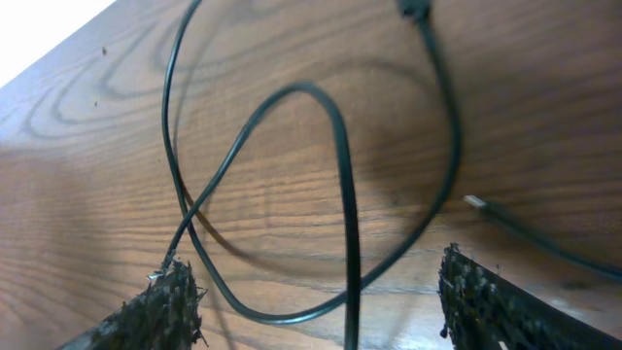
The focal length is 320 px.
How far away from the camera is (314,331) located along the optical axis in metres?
0.169

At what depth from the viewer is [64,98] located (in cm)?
38.0

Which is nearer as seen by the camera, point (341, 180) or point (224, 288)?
point (341, 180)

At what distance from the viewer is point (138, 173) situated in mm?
276

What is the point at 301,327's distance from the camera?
0.566ft

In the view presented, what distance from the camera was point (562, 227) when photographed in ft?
0.400

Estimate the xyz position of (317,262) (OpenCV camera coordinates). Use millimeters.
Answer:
(5, 49, 174)

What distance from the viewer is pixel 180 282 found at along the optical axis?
8.8 centimetres

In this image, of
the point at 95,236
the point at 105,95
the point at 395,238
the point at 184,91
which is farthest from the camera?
the point at 105,95

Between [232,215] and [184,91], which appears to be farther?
[184,91]

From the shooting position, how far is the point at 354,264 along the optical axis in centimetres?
16.3

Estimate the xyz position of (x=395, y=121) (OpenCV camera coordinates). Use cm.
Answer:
(4.5, -2.7, 16.3)

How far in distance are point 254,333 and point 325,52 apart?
0.574 ft

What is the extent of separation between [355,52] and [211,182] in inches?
5.09

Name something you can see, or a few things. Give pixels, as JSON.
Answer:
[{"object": "black cable strand", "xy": [346, 194]}]

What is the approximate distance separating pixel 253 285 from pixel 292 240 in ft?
0.129

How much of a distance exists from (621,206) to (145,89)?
0.330m

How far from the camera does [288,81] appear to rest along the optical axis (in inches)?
8.03
